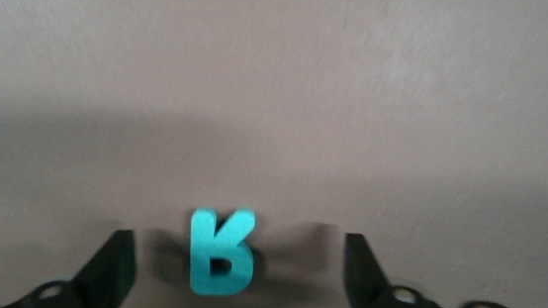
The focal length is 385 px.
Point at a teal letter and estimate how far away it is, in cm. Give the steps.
Location: (220, 253)
Edge pixels: (220, 296), (222, 223)
Span in the image = sqrt((222 - 220)^2 + (296 - 223)^2) = 73 px
Actual span ≈ 3.0 cm
Depth = focal length * actual span / span in the image = 385 * 3.0 / 73 = 15.8 cm
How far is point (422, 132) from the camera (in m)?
0.16
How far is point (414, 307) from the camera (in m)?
0.10
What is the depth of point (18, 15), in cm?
15.5
